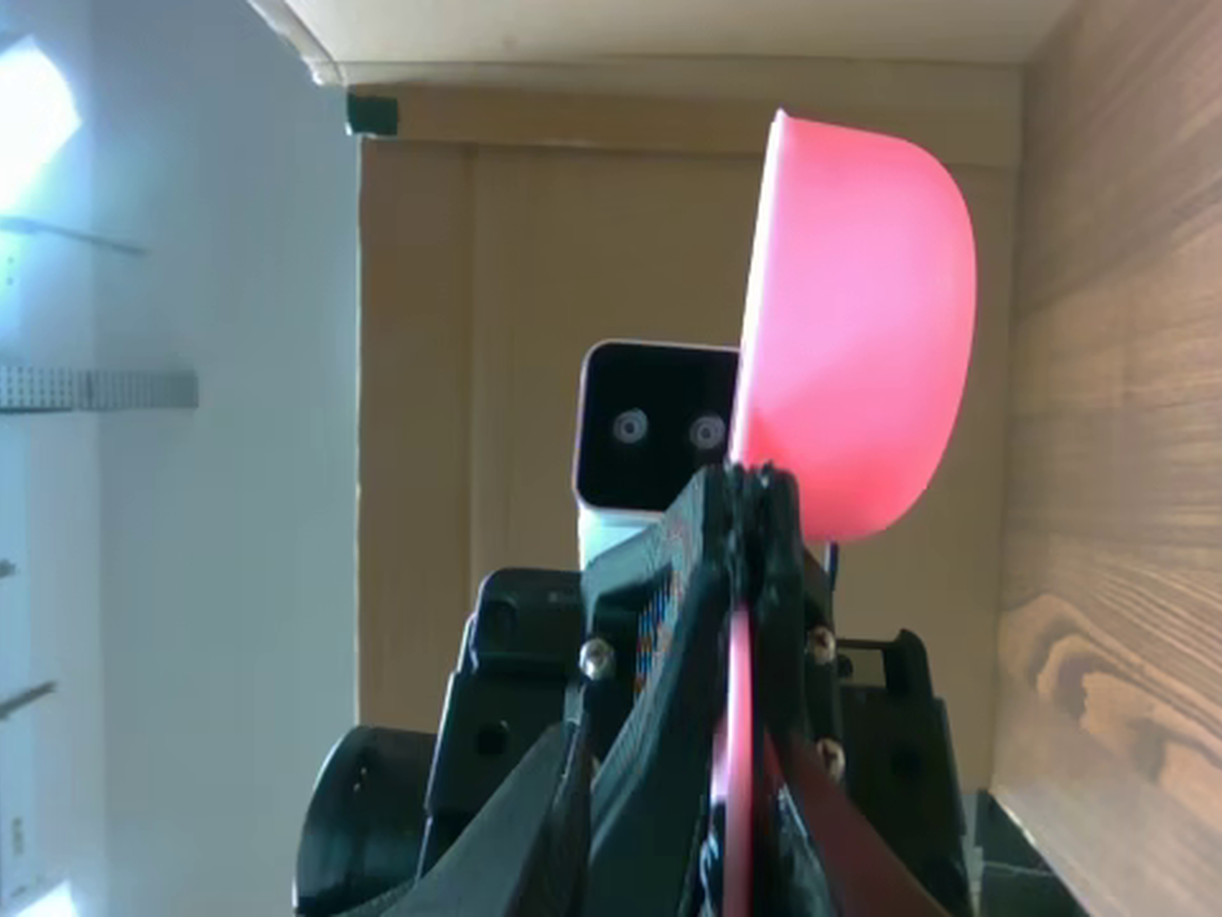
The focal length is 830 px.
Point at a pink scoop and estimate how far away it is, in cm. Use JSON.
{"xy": [861, 306], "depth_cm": 11.2}
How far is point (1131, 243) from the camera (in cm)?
63.2
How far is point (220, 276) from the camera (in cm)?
209.1
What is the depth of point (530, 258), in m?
0.90
